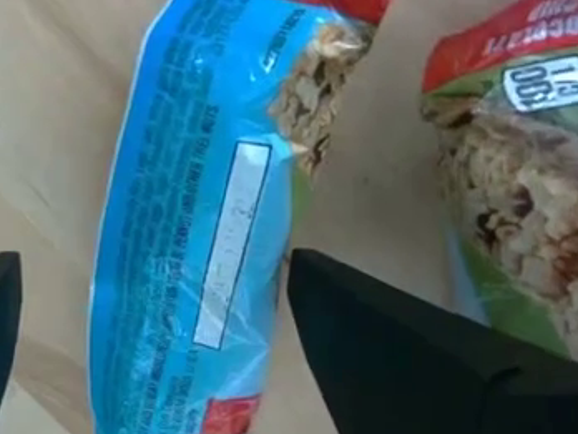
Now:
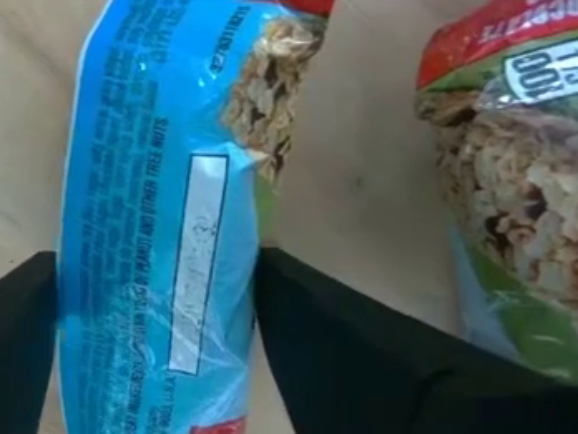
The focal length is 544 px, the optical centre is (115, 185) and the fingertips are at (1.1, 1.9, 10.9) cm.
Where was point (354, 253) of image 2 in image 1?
[361, 242]
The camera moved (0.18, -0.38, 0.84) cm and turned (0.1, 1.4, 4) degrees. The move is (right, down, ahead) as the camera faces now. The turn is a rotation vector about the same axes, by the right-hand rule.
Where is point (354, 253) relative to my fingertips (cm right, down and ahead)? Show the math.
In image 1: (361, 242)
Lens distortion: small
Without the rotation = (361, 242) rotated by (-0.1, -1.4, -4) degrees = (349, 226)
Disparity in y = 226 − 253 = -27 px
Pixels from centre = 226 − 185 = 41 px
Depth = (focal length × move down − pixels from centre × move ahead) ÷ disparity = (544 × (-0.38) − 41 × 0.84) ÷ (-27) = (-206.72 − 34.44) ÷ (-27) = -241.16 ÷ (-27) = 8.9 cm
Right of the camera = (x − centre x) × depth ÷ focal length = (354 − 115) × 8.9 ÷ 544 = 3.9 cm
Down from the camera = (y − centre y) × depth ÷ focal length = (253 − 185) × 8.9 ÷ 544 = 1.1 cm
From the fingertips = (right, down, depth) − fingertips = (3.9, 1.1, 8.9) − (1.1, 1.9, 10.9) = (2.8, -0.8, -2.0) cm
Between the fingers? maybe
